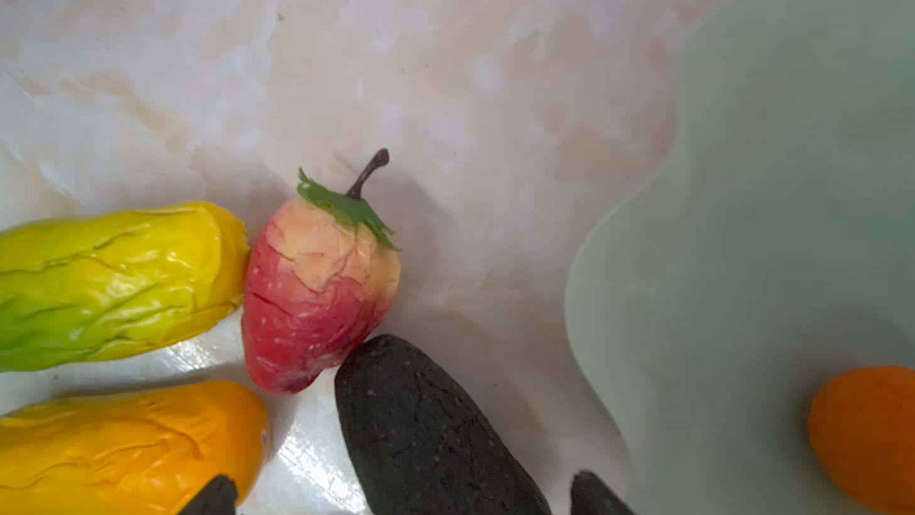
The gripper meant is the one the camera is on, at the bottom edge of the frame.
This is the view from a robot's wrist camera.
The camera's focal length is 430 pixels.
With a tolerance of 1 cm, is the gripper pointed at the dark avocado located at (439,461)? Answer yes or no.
no
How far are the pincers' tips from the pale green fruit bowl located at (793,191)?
approximately 18.8 cm
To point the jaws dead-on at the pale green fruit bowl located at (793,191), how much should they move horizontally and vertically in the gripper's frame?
right by 15.8 cm; up by 3.3 cm
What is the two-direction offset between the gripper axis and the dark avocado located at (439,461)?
right by 1.4 cm; down by 2.5 cm
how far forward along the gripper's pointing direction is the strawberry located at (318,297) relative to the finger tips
approximately 4.6 cm
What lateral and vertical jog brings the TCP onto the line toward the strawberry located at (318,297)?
left by 2.2 cm; up by 2.0 cm
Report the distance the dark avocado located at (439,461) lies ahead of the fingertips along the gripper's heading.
approximately 2.8 cm
